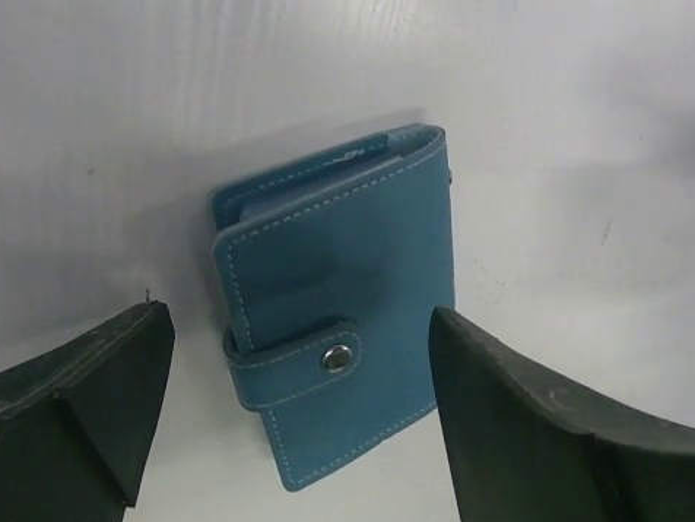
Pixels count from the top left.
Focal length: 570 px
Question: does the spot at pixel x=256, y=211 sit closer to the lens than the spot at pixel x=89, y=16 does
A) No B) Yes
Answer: A)

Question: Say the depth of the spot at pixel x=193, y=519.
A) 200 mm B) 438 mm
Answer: A)

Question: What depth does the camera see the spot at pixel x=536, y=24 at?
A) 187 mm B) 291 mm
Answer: A)

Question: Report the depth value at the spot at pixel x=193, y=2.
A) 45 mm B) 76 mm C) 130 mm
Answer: C)

